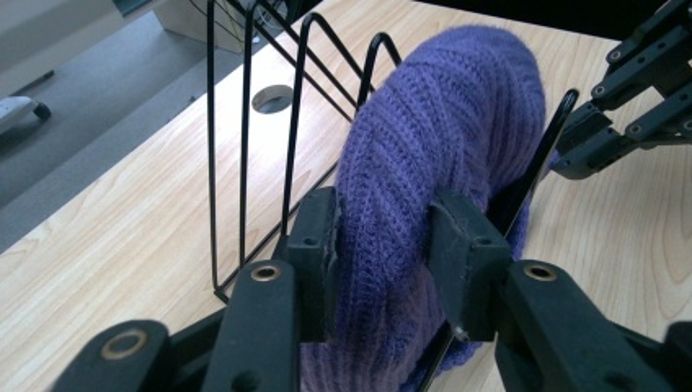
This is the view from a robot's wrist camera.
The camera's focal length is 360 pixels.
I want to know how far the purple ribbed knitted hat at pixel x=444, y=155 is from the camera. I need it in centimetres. approx. 9.5 centimetres
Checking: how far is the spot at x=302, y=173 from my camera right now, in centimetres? approx. 32.5 centimetres
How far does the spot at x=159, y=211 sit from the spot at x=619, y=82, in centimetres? approx. 35.9 centimetres
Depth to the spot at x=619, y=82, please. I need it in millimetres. approx. 208 millimetres
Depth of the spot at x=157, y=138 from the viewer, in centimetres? approx. 38.0 centimetres
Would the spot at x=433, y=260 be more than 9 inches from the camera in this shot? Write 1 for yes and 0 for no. 0
